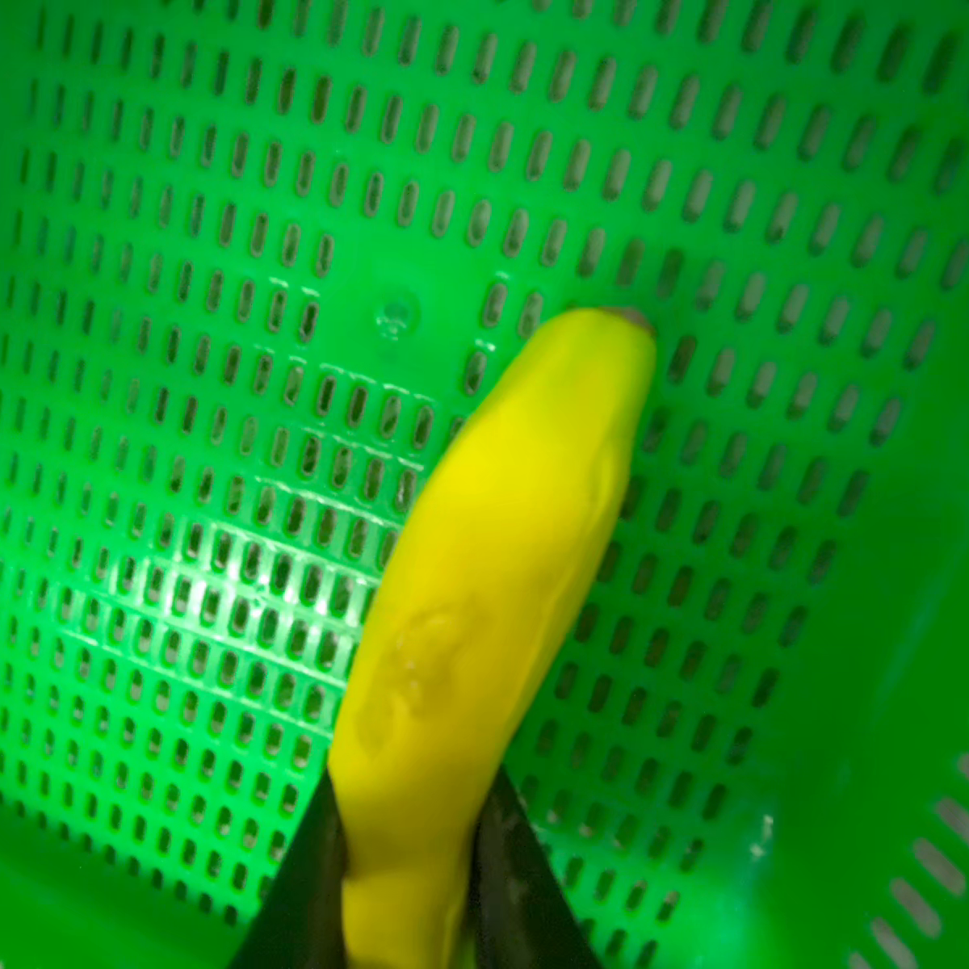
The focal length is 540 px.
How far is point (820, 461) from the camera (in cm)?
11.0
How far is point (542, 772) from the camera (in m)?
0.136
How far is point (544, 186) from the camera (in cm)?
10.8
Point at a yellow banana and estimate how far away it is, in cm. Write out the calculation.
Location: (507, 533)
Opposite edges: (376, 597), (550, 662)
Size in pixels = √((550 - 376)² + (662 - 597)²) = 186 px
Actual size ≈ 2.6 cm
Distance from the camera = focal length × actual size / size in pixels = 540 × 2.6 / 186 = 7.5 cm
